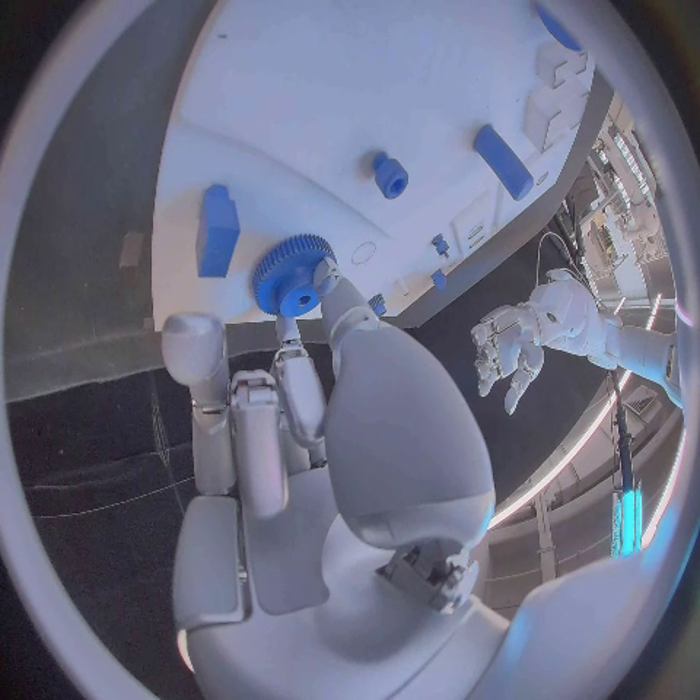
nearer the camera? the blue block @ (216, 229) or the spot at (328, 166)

The blue block @ (216, 229)

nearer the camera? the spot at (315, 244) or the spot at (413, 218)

The spot at (315, 244)

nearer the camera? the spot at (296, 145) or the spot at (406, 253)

The spot at (296, 145)

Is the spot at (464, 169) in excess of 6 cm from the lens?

Yes

